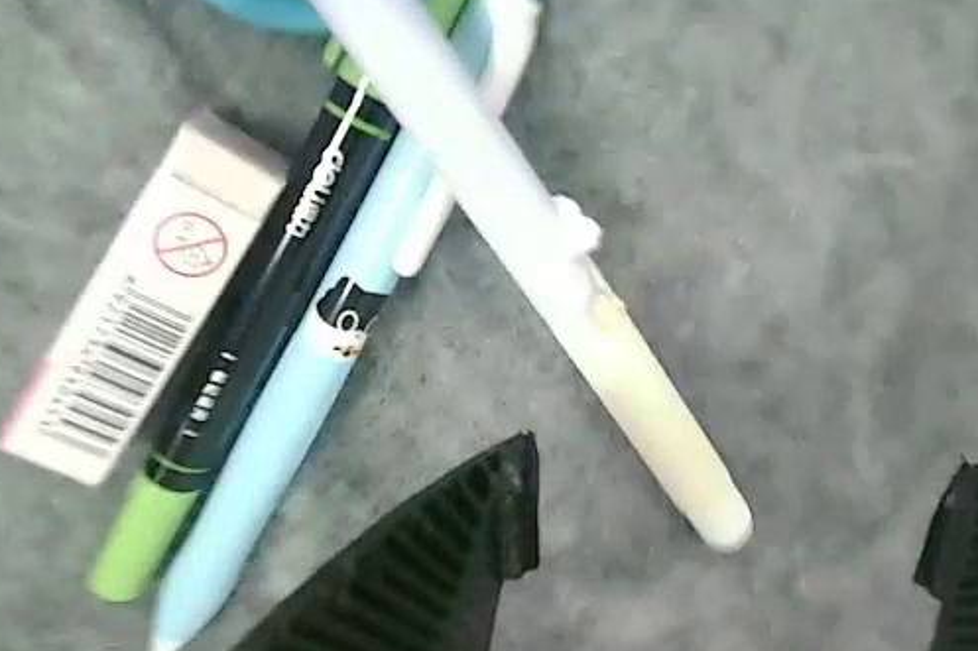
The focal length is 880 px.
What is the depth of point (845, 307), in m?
0.170
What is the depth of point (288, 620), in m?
0.090
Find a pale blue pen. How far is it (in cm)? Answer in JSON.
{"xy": [315, 415], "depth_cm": 14.9}
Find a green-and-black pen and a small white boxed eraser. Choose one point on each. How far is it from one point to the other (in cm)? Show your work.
Green-and-black pen: at (268, 349), depth ≈ 14.4 cm
Small white boxed eraser: at (138, 297), depth ≈ 13.0 cm
Gap across the image ≈ 1.5 cm
Depth gap = 14.4 - 13.0 = 1.4 cm
Straight-line distance = √(gap across the image² + depth gap²) = √(1.5² + 1.4²) = 2.1 cm
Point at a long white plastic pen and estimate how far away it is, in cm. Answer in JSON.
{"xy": [485, 189], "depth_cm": 13.1}
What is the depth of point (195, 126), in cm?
12.6
